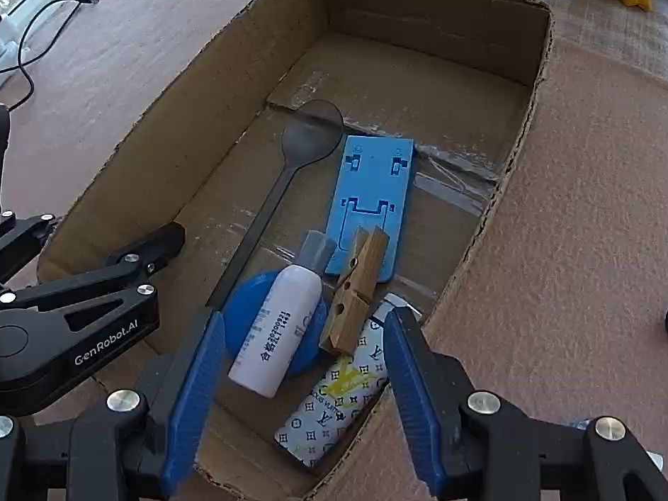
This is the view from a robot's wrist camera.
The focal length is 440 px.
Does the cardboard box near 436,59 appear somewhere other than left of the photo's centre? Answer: yes
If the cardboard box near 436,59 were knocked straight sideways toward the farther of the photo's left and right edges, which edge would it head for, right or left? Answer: left
